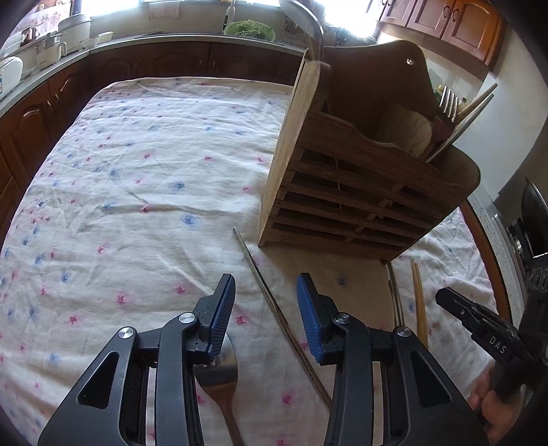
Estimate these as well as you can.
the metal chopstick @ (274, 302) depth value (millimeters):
147
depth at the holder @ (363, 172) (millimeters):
106
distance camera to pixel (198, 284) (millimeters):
141
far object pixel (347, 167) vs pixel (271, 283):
pixel (271, 283)
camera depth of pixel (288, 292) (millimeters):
154
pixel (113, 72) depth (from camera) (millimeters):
688
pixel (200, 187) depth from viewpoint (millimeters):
191
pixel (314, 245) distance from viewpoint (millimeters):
171
